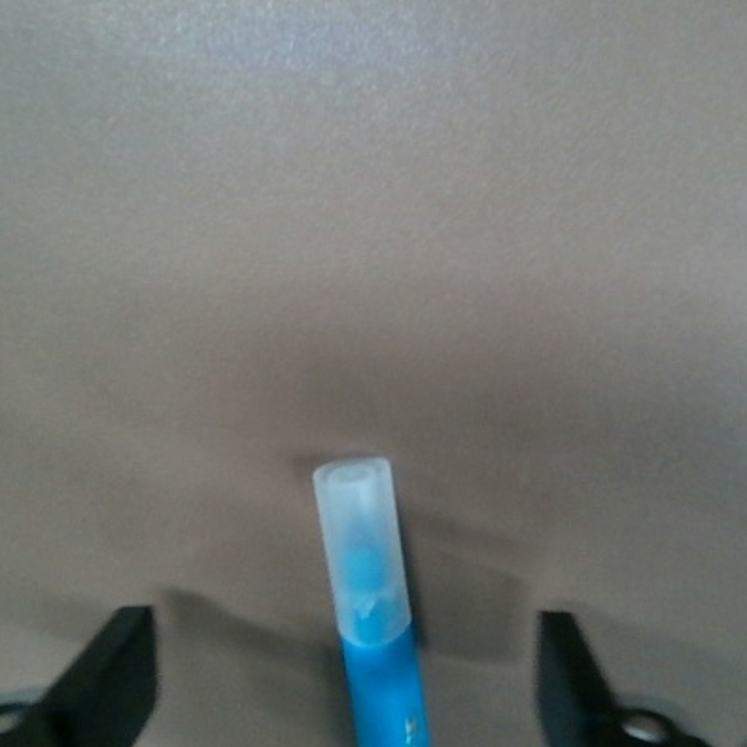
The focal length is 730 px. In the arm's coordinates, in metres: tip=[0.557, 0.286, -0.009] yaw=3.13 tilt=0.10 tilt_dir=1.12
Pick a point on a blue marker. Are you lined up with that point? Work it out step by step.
Blue marker: at (375, 660)
Where the gripper would land: (353, 636)
Error right in the picture: about 0.005 m
Error up in the picture: about 0.002 m
Picture right, in the arm's axes = (cos(yaw), sin(yaw)) = (cos(3.13), sin(3.13)) = (-1.000, 0.012)
Picture up, in the arm's axes = (-sin(yaw), cos(yaw)) = (-0.012, -1.000)
Move = error right * picture right + error up * picture up = 0.005 * (-1.000, 0.012) + 0.002 * (-0.012, -1.000) = (-0.005, -0.002) m
New position = tip + move = (0.557, 0.286) + (-0.005, -0.002) = (0.552, 0.284) m
Distance to move = sqrt((-0.005)^2 + (-0.002)^2) = 0.005 m
Lined up (within 0.02 m)? 0.005 < 0.02, so yes
